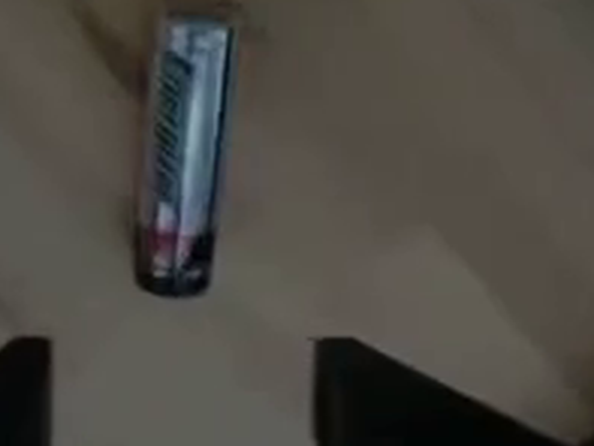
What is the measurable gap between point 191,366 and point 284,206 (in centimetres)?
3.9

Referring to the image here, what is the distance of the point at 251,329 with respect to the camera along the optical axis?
19.6 cm

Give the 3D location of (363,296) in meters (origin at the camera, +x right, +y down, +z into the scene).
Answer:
(0.012, 0.014, 0.198)

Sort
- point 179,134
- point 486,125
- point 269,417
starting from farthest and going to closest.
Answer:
point 269,417 > point 486,125 > point 179,134

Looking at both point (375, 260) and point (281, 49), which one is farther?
point (375, 260)

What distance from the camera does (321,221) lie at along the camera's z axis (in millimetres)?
188

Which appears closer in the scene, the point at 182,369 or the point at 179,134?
the point at 179,134

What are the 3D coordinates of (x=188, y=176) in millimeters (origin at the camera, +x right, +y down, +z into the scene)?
(-19, -8, 169)

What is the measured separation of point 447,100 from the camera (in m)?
0.183

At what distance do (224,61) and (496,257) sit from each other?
7.0 centimetres

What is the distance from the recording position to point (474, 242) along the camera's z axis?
0.198m

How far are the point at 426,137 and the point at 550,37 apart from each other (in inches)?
1.04

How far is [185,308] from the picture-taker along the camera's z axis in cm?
19.1

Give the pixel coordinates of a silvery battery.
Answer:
(185,152)

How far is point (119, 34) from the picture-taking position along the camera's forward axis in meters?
0.163

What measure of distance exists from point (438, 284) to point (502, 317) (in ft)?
0.054

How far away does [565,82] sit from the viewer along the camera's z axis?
0.612 feet

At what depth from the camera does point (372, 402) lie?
0.091m
